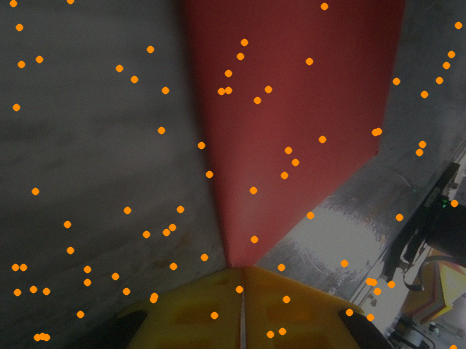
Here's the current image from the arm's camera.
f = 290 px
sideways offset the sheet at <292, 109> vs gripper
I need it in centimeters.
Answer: 1.5cm to the right.
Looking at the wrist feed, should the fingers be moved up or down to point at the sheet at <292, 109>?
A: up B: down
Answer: A: up
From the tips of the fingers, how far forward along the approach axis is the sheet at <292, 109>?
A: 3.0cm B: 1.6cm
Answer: B: 1.6cm
